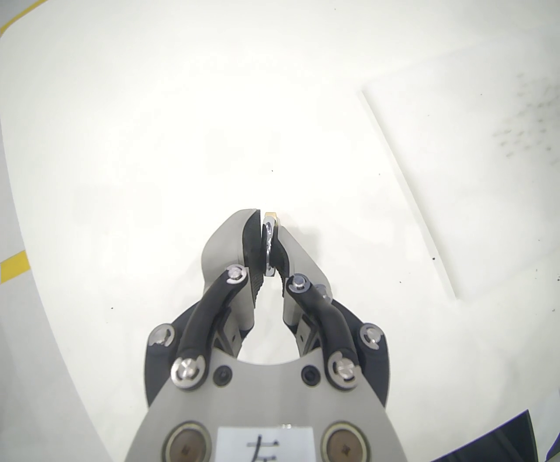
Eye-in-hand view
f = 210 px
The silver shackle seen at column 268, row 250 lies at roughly 11cm from the camera.
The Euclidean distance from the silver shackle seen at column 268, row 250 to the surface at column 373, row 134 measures 14cm.
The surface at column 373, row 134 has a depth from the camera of 18cm.
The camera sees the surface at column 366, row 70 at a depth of 18cm.
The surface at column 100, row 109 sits 19cm from the camera.
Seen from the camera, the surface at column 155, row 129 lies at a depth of 19cm.
